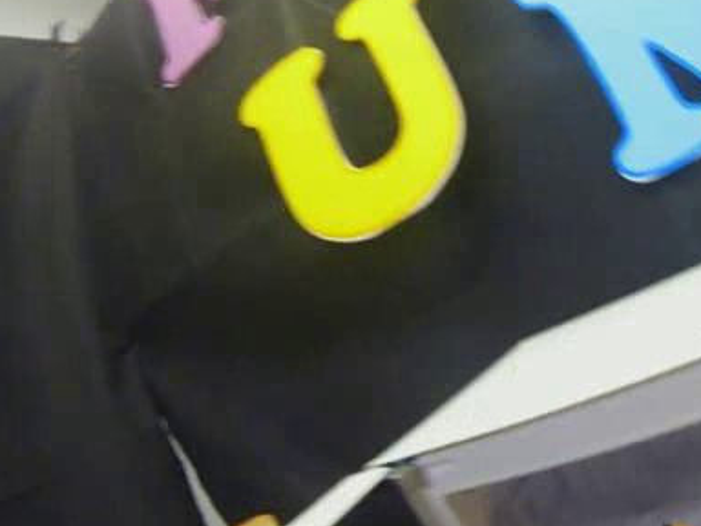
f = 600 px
> Could you tell me how far apart pixel (104, 501) and pixel (212, 44) really are?
(1) 10.3 in
(2) 30.9 in
(3) 21.4 in
(4) 14.9 in
(2)
> Guess how far pixel (198, 70) is from the lens.
(1) 8.4 in
(2) 33.5 in
(3) 4.2 in
(4) 16.8 in
(2)
> From pixel (198, 70), how far is pixel (132, 119)?
(1) 7.0 in
(2) 4.0 in
(1)
> How far away from the viewer does pixel (437, 338) sit?
(1) 24.7 in
(2) 44.7 in
(1)
> What's the depth of pixel (466, 137) in this frame?
(1) 66.0 in
(2) 39.2 in
(3) 23.3 in
(3)
> What's the as-the-crow-flies distance from pixel (466, 137) to pixel (59, 90)?
(1) 59.3 in
(2) 36.5 in
(2)
> Identify whichever of pixel (132, 119) and pixel (104, 501) lies farther from the camera.
(1) pixel (132, 119)
(2) pixel (104, 501)
(1)
